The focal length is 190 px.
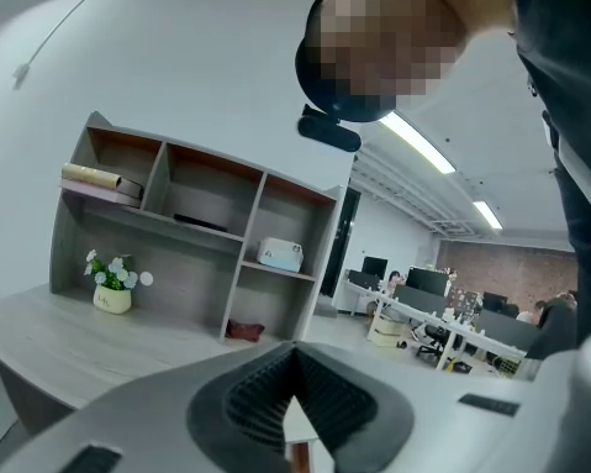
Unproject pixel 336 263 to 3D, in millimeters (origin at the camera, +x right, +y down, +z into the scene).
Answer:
(856, 564, 3806)

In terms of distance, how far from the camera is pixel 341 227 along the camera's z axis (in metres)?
3.845

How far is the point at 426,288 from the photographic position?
6.652 ft

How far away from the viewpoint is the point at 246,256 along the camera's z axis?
2.006 ft

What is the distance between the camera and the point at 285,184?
578 mm

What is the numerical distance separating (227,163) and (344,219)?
3.567 metres

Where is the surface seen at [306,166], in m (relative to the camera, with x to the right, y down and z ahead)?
(0.042, -0.268, 0.687)

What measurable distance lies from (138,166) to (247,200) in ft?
1.281

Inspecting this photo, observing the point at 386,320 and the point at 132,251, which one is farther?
the point at 386,320

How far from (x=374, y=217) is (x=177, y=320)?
158.36 inches

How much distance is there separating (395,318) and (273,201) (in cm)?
274.7

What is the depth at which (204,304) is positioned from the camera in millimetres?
568

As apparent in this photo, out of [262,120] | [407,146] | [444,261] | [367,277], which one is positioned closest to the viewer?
[262,120]

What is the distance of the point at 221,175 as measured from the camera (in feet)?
1.909

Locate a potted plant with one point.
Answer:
(114, 289)

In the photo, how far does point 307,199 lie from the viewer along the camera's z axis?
655 mm

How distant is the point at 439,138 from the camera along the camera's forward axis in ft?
6.197

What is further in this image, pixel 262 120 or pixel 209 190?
pixel 262 120
